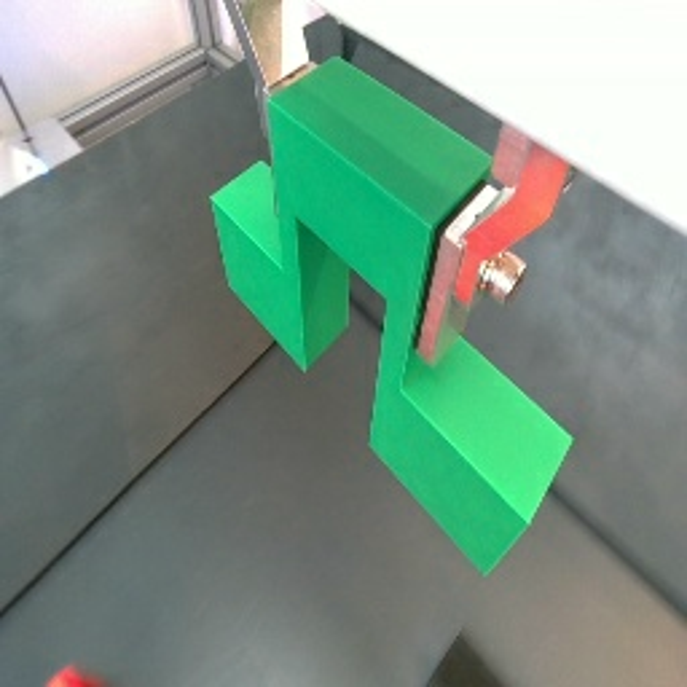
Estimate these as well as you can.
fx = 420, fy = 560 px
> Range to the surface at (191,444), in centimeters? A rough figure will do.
It's 41 centimeters away.
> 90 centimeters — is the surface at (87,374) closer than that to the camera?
yes
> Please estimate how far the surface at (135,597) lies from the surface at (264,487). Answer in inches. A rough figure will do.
About 5 inches.
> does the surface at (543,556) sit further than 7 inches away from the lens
yes
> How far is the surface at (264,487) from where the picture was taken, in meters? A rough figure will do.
Looks like 0.40 meters.
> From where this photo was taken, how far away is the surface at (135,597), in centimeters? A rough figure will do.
The camera is 35 centimeters from the surface at (135,597).
